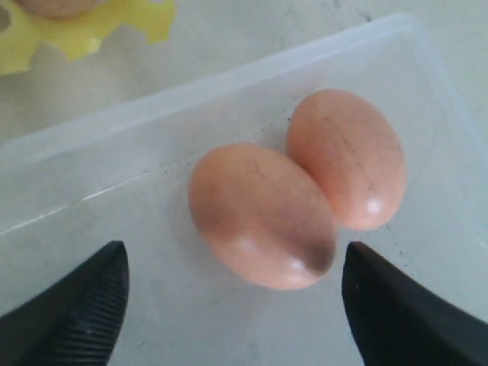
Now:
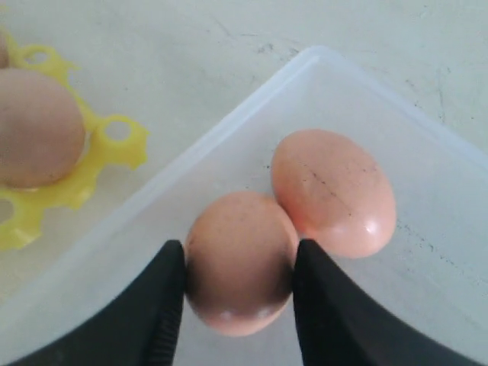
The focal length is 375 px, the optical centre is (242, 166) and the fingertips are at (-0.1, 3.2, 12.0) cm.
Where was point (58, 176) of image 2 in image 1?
[70, 10]
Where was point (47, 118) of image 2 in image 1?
out of view
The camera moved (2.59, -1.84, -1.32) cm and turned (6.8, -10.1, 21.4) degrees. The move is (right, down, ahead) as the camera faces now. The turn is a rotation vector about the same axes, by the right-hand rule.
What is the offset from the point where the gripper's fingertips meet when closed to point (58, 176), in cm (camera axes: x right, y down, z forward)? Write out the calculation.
In image 1: (70, 10)
Lens distortion: small
Corrected for the turn = (70, 10) rotated by (-6.8, 10.1, -21.4) degrees = (115, 122)
Disparity in x = 115 - 58 = 57 px
Pixels from centre = 115 - 242 = -127 px
Depth = (focal length * move right - pixels from centre * move ahead) / disparity = (375 * 2.59 - (-127) * (-1.32)) / 57 = (971.25 - 167.64) / 57 = 803.61 / 57 = 14.1 cm
Right of the camera = (x - centre x) * depth / focal length = (58 - 242) * 14.1 / 375 = -6.9 cm
Down from the camera = (y - centre y) * depth / focal length = (176 - 166) * 14.1 / 375 = 0.4 cm
From the fingertips = (right, down, depth) - fingertips = (-6.9, 0.4, 14.1) - (-0.1, 3.2, 12.0) = (-6.8, -2.8, 2.1) cm
Between the fingers? no
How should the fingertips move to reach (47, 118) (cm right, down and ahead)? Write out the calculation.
In image 1: out of view, so can't triangulate
Estimated depth ~ 12.6 cm
Right of the camera = (x - centre x) * depth / focal length = (47 - 242) * 12.6 / 375 = -6.6 cm
Down from the camera = (y - centre y) * depth / focal length = (118 - 166) * 12.6 / 375 = -1.6 cm
From the fingertips = (right, down, depth) - fingertips = (-6.6, -1.6, 12.6) - (-0.1, 3.2, 12.0) = (-6.5, -4.8, 0.6) cm
Between the fingers? no
